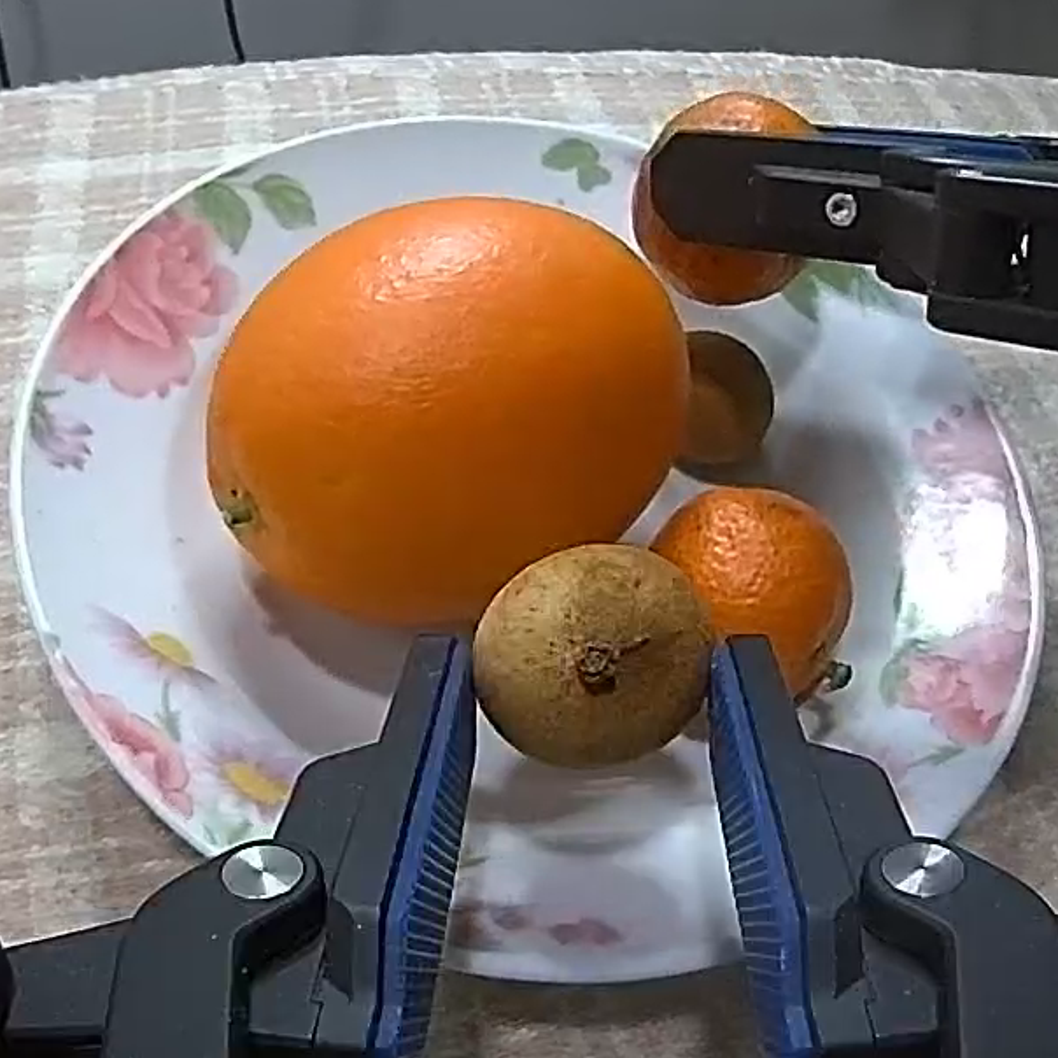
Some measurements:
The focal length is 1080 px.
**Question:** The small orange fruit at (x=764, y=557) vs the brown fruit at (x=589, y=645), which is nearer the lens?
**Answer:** Going with the brown fruit.

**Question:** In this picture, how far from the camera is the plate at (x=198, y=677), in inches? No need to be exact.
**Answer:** About 6 in from the camera.

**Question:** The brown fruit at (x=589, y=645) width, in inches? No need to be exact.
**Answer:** Close to 1 in.

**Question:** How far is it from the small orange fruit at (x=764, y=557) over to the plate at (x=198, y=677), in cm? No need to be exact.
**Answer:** My estimate is 9 cm.

